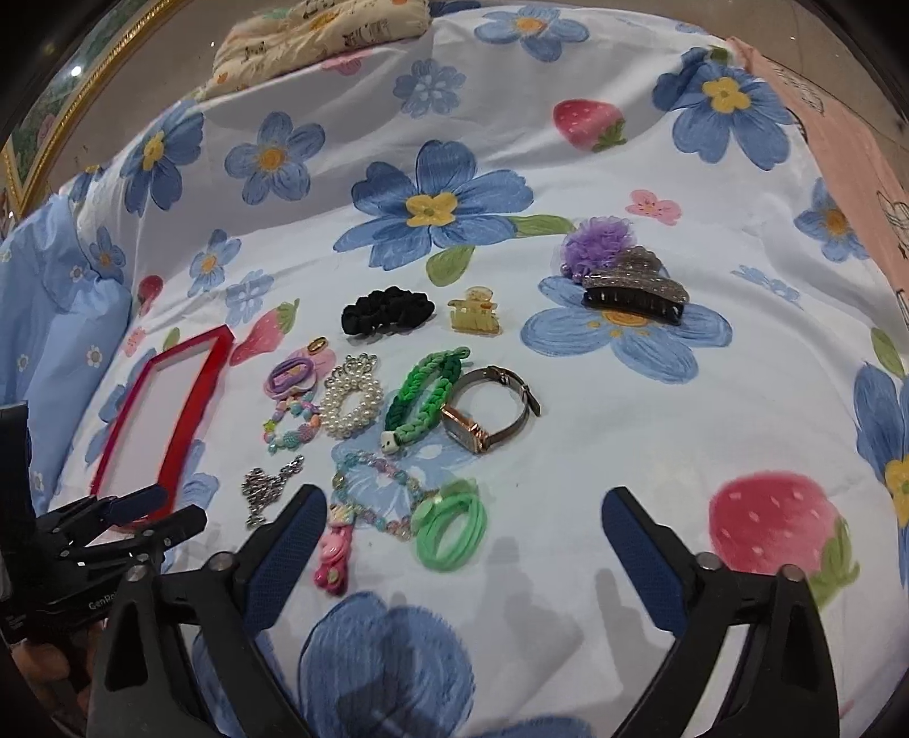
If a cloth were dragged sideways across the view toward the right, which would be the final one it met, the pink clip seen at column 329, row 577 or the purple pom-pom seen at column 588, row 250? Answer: the purple pom-pom
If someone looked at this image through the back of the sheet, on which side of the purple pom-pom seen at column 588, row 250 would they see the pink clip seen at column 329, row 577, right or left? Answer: right
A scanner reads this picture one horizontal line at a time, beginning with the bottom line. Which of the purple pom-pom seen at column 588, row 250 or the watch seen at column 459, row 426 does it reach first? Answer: the watch
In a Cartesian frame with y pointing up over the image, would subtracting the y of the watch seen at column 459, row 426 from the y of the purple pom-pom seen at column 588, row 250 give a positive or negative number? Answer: positive
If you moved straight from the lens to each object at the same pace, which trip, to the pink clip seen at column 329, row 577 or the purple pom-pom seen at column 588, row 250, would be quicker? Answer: the pink clip
